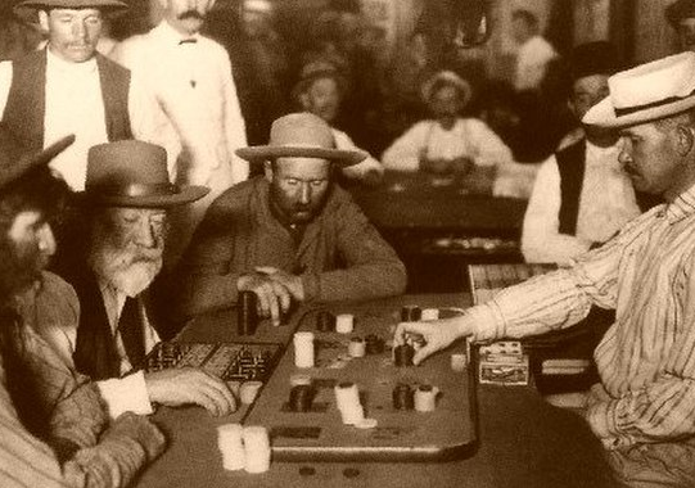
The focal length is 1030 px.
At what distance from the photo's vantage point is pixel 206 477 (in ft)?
5.98

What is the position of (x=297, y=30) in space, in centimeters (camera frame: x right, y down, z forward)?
(-25, -107, 515)

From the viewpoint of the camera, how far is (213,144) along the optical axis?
182 inches

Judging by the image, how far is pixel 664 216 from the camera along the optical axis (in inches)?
91.7

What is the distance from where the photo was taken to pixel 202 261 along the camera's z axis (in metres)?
3.30

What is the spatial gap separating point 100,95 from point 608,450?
7.91 feet

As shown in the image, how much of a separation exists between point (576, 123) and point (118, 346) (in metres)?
3.23

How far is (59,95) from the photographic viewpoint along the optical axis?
375 cm

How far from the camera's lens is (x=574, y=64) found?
4.52 m

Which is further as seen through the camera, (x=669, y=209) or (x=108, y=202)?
(x=108, y=202)

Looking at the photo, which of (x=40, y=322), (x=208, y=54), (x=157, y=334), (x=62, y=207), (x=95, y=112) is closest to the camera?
(x=62, y=207)

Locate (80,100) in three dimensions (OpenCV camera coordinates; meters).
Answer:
(-0.98, -0.53, 3.79)

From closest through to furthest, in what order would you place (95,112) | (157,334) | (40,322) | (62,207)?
(62,207) → (40,322) → (157,334) → (95,112)

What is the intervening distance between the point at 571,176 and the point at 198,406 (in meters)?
2.34

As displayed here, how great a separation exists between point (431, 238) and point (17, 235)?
303 cm

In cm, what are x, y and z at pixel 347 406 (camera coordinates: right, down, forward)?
(0, 32, 204)

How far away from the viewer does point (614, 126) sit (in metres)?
2.26

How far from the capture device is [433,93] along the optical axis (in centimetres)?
523

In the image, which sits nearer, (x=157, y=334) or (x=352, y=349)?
(x=352, y=349)

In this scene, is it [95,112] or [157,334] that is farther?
[95,112]

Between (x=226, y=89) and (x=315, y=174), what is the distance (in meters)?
1.62

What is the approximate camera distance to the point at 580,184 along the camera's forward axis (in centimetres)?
408

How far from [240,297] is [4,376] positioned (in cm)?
117
